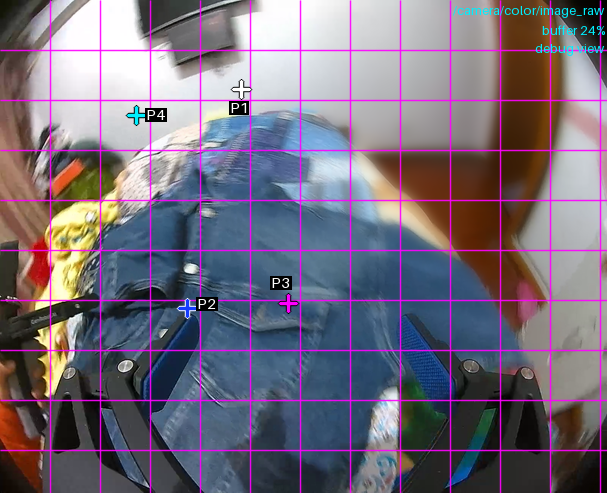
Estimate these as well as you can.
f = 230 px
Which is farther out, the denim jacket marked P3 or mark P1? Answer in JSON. {"value": "mark P1"}
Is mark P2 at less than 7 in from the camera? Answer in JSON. {"value": false}
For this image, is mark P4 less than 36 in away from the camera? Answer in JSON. {"value": false}
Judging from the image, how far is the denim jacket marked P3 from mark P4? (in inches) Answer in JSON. {"value_in": 67.6}
